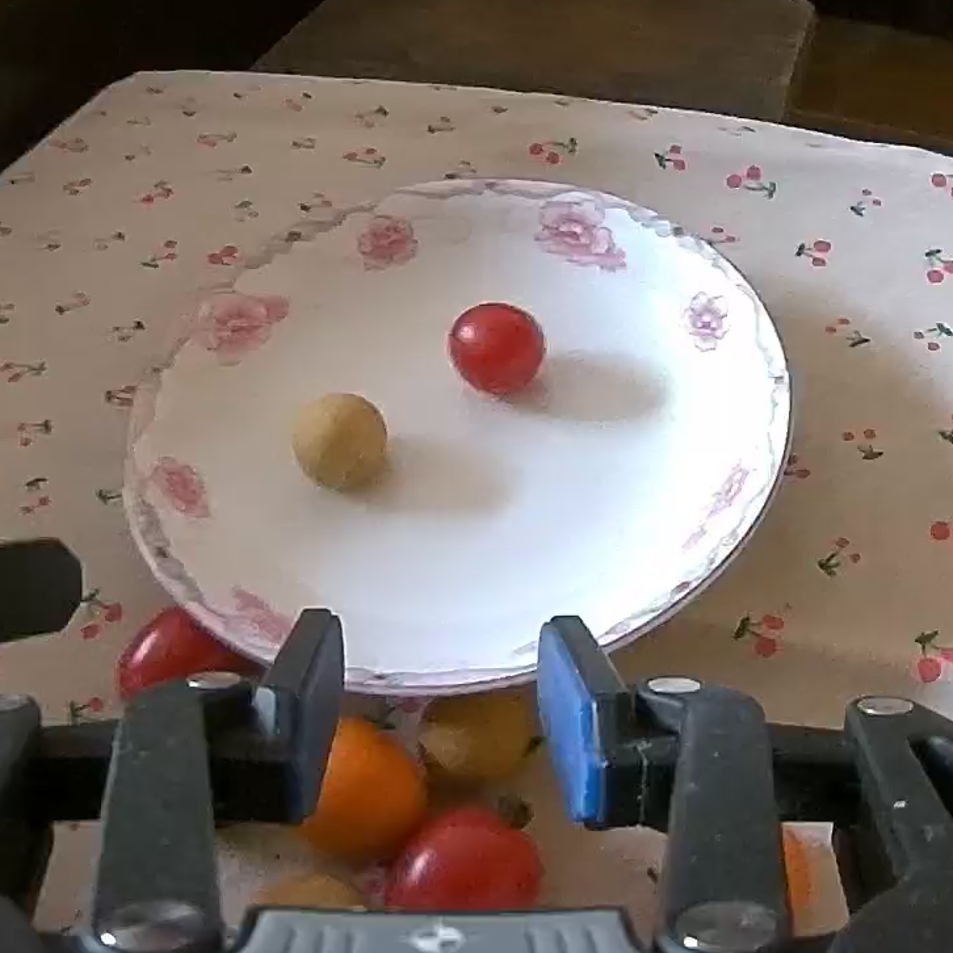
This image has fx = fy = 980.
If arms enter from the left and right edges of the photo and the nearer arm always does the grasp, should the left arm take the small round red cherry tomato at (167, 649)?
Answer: Yes
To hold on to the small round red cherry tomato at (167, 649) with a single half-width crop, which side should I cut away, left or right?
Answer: Right
